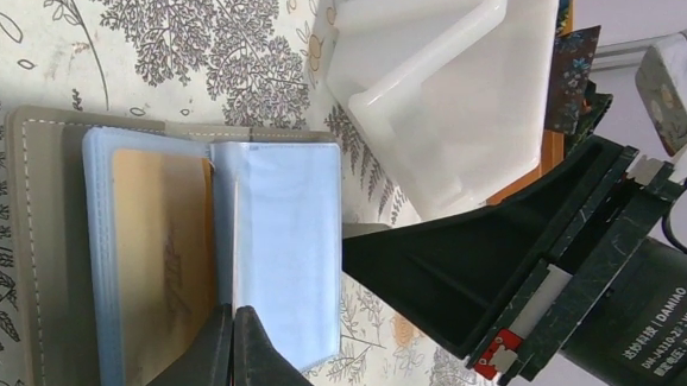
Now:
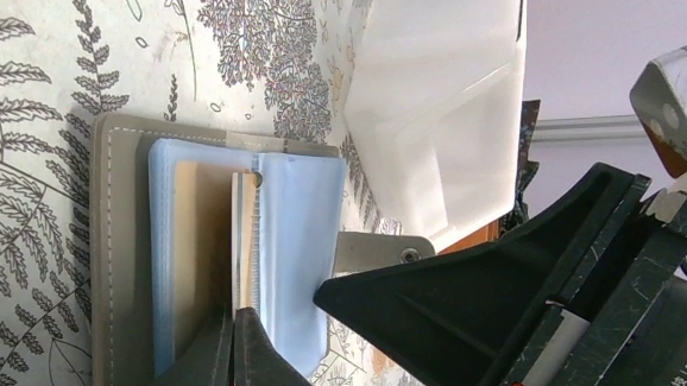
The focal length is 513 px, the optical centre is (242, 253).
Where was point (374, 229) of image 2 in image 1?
[386, 200]
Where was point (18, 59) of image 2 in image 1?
out of view
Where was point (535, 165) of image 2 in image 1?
[607, 98]
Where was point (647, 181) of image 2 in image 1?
[634, 151]
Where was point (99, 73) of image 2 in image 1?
out of view
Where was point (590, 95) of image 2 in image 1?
[679, 7]
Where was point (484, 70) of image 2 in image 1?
[469, 21]
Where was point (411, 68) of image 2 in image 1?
[393, 26]
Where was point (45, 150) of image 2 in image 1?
out of view
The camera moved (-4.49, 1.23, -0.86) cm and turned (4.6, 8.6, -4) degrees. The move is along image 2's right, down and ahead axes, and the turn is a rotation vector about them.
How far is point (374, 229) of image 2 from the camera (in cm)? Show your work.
In image 1: (386, 200)
Lens distortion: small
Without the rotation = (386, 200) rotated by (-4.6, -8.6, 4) degrees = (307, 250)
Disparity in x = 307 − 374 = -67 px
Pixels from centre = 307 − 242 = 65 px
Depth = (focal length × move right − pixels from centre × move ahead) / disparity = (513 × (-4.49) − 65 × (-0.86)) / (-67) = (-2303.37 − (-55.9)) / (-67) = -2247.47 / (-67) = 33.5 cm
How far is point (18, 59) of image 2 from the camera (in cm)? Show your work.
In image 1: out of view, so can't triangulate
Depth by eye ≈ 10.2 cm
